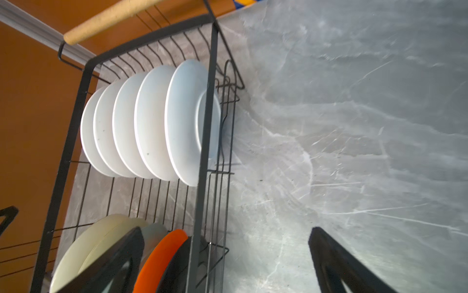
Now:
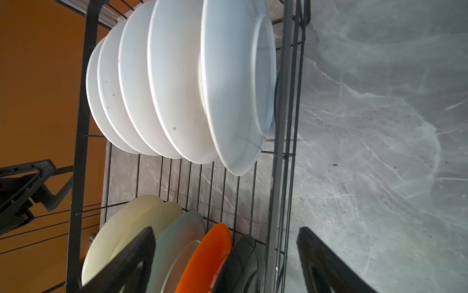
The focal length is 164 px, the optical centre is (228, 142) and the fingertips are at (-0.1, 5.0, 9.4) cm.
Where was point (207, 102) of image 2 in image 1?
[167, 139]
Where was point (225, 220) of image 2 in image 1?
[186, 231]
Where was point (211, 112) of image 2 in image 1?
[170, 144]
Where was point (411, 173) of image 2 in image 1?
[300, 183]
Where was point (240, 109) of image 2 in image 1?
[189, 142]
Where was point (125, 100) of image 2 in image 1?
[115, 134]
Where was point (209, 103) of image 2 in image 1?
[168, 139]
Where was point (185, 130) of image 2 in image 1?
[155, 155]
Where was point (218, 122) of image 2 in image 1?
[175, 151]
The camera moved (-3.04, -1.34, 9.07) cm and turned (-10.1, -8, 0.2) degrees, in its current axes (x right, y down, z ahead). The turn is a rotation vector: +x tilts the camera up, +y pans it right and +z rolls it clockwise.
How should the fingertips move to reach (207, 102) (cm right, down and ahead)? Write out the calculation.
Match in image 1: (167, 139)
Lens distortion: small, but non-square pixels can throw off triangulation
Estimated depth ≈ 9.9 cm
Right of the camera ≈ -1.3 cm
Down from the camera ≈ -2.2 cm
Offset = (right, down, depth) − fingertips = (-1.3, -2.2, 9.9) − (-0.1, 5.0, 9.4) = (-1.2, -7.2, 0.5) cm
Would closing now pinch that exact spot? no
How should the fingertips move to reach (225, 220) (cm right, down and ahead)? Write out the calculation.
Match in image 1: (186, 231)
Lens distortion: small, but non-square pixels can throw off triangulation
Estimated depth ≈ 28.1 cm
Right of the camera ≈ -0.5 cm
Down from the camera ≈ 12.6 cm
Offset = (right, down, depth) − fingertips = (-0.5, 12.6, 28.1) − (-0.1, 5.0, 9.4) = (-0.4, 7.6, 18.7) cm
Would closing now pinch that exact spot? no
